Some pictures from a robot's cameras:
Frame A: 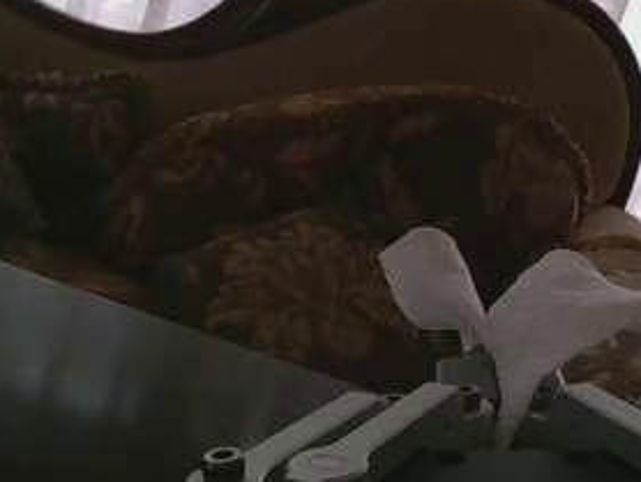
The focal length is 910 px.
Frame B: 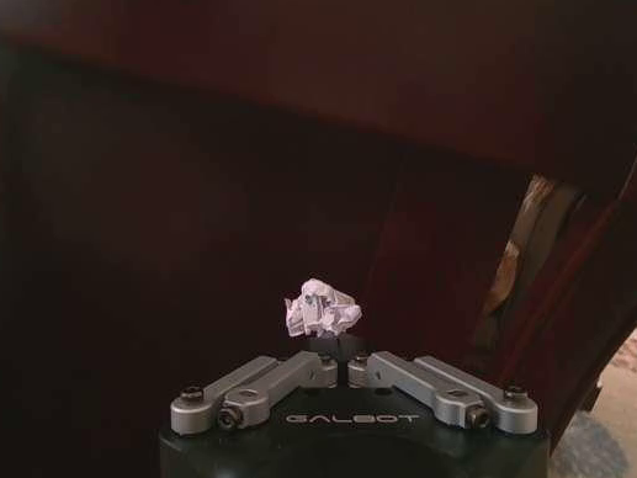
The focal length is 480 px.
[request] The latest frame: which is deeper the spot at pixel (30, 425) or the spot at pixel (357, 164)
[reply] spot at pixel (30, 425)
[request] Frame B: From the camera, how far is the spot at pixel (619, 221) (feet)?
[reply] 1.1
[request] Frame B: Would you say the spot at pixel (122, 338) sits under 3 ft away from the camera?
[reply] yes
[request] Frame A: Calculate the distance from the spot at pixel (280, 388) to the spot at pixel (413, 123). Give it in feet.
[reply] 3.2
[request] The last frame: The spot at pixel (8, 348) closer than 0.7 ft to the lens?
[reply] no
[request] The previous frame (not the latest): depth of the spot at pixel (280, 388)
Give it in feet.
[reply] 1.5
